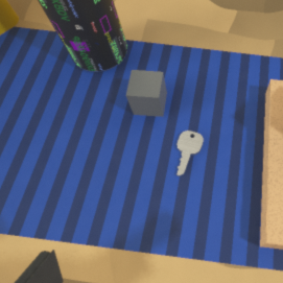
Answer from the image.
Prompt: Which object, the spot at (x=11, y=197) or the spot at (x=110, y=253), has more distance to the camera?
Response: spot at (x=11, y=197)

Prompt: Which object, the spot at (x=44, y=67) or the key seen at (x=188, y=148), has more distance to the camera?
Response: spot at (x=44, y=67)

Prompt: Which object, the spot at (x=80, y=101) or the spot at (x=191, y=142), has more distance to the camera?
Response: spot at (x=80, y=101)

Prompt: The spot at (x=203, y=117) is how far from the camera (inches)? A rough figure will do. Just the number.
Response: 9

Prompt: For this image, determine the depth of the spot at (x=114, y=200). Give it in inches. A rough figure will do. Just the number.
Response: 8

Prompt: Quick check: how far is the spot at (x=203, y=117) from the spot at (x=11, y=197) (inches)? A rough figure will do. Just the number.
Response: 6

